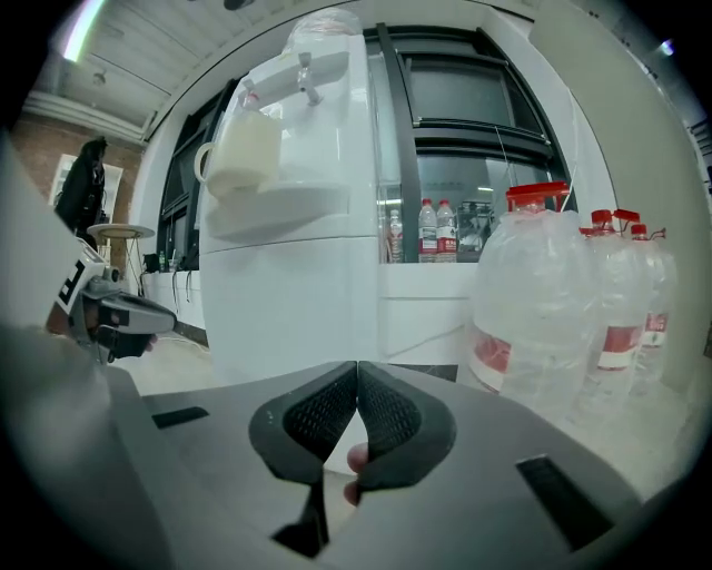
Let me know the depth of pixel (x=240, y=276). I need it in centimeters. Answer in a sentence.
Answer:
The z-distance from the camera to pixel (x=240, y=276) is 19.8 centimeters.
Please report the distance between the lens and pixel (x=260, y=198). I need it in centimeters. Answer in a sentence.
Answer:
The z-distance from the camera to pixel (x=260, y=198) is 15.6 centimeters.
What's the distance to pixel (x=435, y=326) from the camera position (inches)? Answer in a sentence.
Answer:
The depth of pixel (x=435, y=326) is 16.5 inches.
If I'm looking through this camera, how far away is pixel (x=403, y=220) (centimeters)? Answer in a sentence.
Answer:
The z-distance from the camera to pixel (x=403, y=220) is 68.2 centimeters.
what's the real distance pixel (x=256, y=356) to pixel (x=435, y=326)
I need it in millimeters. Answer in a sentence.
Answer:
Measured point to point, pixel (x=256, y=356) and pixel (x=435, y=326) are 414 millimeters apart.
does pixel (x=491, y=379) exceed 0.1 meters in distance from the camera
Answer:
yes
